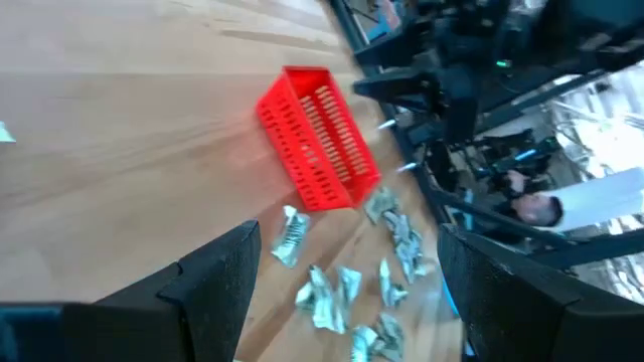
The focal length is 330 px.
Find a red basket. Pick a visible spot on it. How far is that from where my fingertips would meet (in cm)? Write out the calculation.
Where the fingertips would meet: at (354, 241), depth ≈ 11.0 cm
Red basket: at (318, 156), depth ≈ 31.6 cm
Ahead = object depth - fingertip depth = 31.6 - 11.0 = 20.6 cm
Right of the fingertips ≈ -1.6 cm
Down from the fingertips ≈ -4.6 cm
Total distance = √(ahead² + right² + down²) = √(20.6² + (-1.6)² + (-4.6)²) = 21.2 cm
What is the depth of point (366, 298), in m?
0.387
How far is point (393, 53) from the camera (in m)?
0.350
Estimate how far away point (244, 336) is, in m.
0.231
